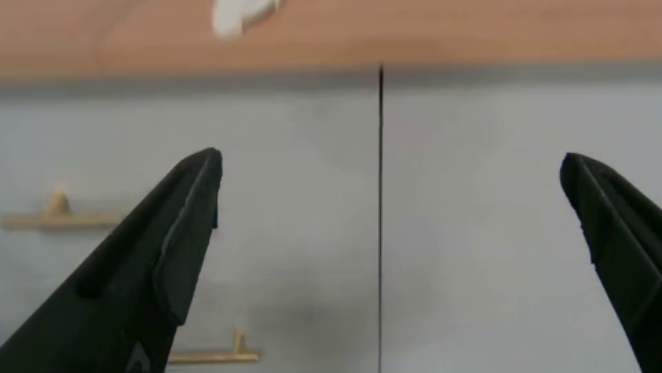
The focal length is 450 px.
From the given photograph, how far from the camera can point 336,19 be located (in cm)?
26.1

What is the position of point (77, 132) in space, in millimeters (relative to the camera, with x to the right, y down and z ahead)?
(-170, -37, 313)

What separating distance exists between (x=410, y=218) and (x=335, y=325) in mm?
208

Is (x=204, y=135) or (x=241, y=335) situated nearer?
(x=204, y=135)

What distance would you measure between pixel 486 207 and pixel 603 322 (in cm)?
31.9

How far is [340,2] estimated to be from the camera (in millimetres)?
278

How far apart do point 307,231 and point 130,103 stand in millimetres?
178

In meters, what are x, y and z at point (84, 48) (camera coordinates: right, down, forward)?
(-0.132, -0.074, 0.248)

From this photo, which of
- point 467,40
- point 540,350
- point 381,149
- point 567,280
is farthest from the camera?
point 540,350

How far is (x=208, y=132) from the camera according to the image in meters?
0.315

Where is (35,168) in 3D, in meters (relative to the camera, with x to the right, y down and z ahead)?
(-0.213, -0.013, 0.337)

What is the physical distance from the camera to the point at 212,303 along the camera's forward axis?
0.482 meters

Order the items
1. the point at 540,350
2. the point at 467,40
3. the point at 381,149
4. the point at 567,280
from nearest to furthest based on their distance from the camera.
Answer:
the point at 467,40, the point at 381,149, the point at 567,280, the point at 540,350

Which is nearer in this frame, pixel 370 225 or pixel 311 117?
pixel 311 117

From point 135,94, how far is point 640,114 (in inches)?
13.36

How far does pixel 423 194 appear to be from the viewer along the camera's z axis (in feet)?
1.208

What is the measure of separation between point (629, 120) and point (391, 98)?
0.172m

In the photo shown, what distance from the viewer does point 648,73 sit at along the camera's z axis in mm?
272

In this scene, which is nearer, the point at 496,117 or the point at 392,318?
the point at 496,117

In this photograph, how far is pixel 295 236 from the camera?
40.5 centimetres

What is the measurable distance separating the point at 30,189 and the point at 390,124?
0.274 metres

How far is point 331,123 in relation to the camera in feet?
1.019

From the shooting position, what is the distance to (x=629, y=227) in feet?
0.307
